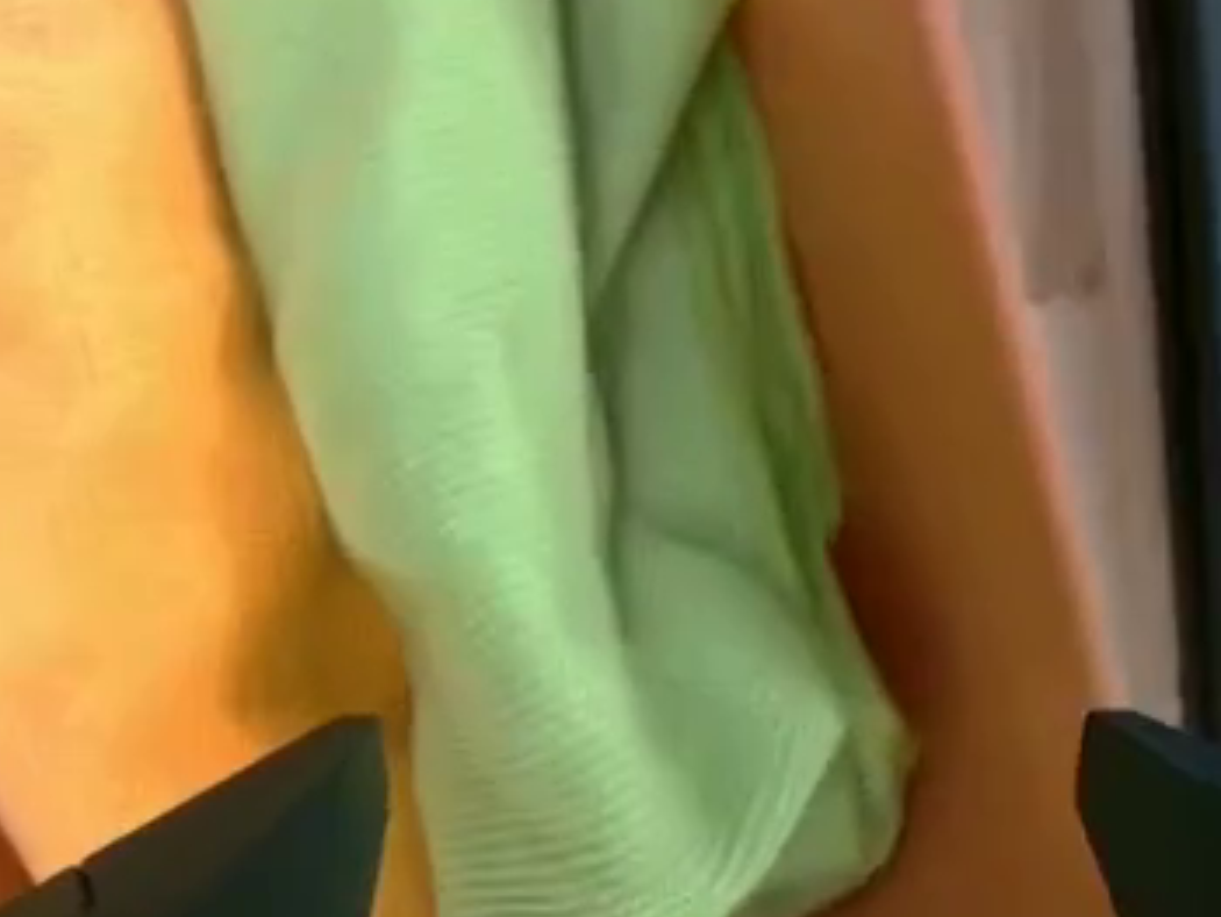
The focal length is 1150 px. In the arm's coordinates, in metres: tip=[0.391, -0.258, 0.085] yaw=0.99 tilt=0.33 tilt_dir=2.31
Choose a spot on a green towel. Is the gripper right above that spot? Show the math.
Green towel: at (490, 113)
Where the gripper would land: (733, 724)
Error right in the image ≈ -0.026 m
Error up in the image ≈ 0.068 m
Image right, in the arm's axes = (cos(yaw), sin(yaw)) = (cos(0.99), sin(0.99)) = (0.549, 0.836)
Image up, in the arm's axes = (-sin(yaw), cos(yaw)) = (-0.836, 0.549)
Move = error right × image right + error up × image up = -0.026 × (0.549, 0.836) + 0.068 × (-0.836, 0.549) = (-0.071, 0.016) m
Target = tip + move = (0.391, -0.258) + (-0.071, 0.016) = (0.320, -0.242) m
Length of the move = √((-0.071)² + 0.016²) = 0.073 m
Lined up (within 0.02 m)? 0.073 ≥ 0.02, so no
